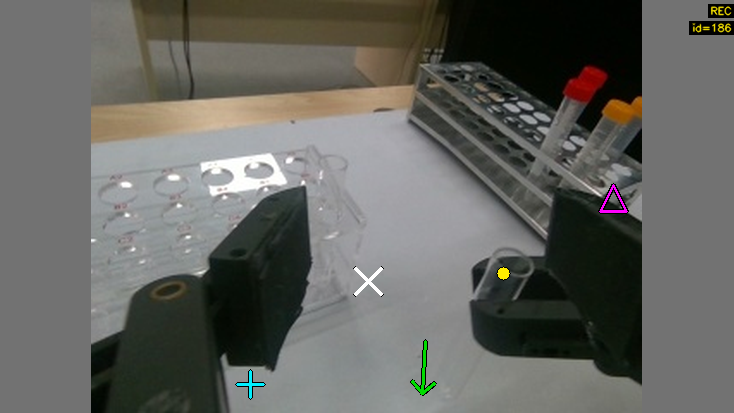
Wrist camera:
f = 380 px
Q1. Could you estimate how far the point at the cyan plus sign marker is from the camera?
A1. approx. 20.6 cm

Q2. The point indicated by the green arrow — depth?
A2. approx. 21.7 cm

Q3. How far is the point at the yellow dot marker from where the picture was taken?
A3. approx. 13.5 cm

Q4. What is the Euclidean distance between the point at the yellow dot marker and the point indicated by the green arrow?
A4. approx. 12.0 cm

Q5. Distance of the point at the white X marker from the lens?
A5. approx. 27.3 cm

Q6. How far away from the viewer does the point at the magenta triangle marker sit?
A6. approx. 29.5 cm

